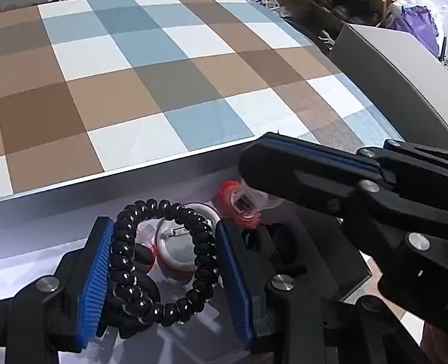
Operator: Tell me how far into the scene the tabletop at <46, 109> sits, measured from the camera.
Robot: 20 cm
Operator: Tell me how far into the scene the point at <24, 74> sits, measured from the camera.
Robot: 21 cm
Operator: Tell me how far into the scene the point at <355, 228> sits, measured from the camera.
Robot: 9 cm
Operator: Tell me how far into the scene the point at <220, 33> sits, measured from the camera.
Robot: 34 cm
